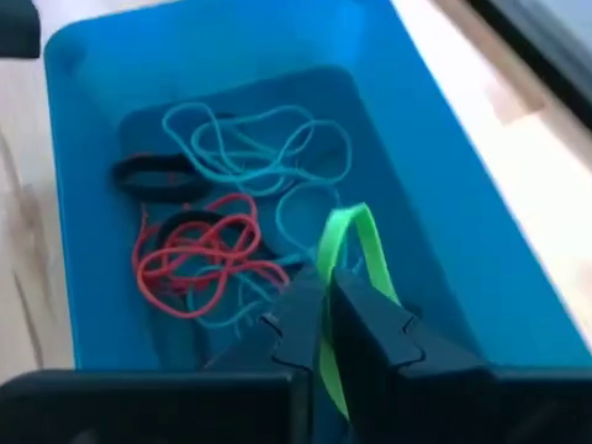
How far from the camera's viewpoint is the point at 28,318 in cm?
21.8

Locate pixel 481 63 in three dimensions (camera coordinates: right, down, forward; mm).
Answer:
(134, -115, 290)

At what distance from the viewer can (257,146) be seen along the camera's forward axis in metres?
0.257

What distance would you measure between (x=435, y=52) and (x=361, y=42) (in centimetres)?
7.0

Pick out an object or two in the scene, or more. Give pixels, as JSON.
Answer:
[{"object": "green rubber band", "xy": [342, 267]}]

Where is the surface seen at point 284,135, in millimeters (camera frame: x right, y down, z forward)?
(-8, -57, 262)

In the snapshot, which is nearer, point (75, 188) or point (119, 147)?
point (75, 188)

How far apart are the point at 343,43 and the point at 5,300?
0.259m

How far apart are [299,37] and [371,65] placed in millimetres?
51

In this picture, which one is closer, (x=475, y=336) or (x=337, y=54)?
(x=475, y=336)

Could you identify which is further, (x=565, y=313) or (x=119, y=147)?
(x=119, y=147)

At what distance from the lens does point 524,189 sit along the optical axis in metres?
0.251

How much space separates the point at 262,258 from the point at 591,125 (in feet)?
0.767

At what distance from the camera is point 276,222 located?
0.776 feet

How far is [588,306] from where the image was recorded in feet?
0.732

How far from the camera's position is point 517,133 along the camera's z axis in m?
0.266

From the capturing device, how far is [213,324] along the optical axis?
0.696ft

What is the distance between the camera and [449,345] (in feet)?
0.219
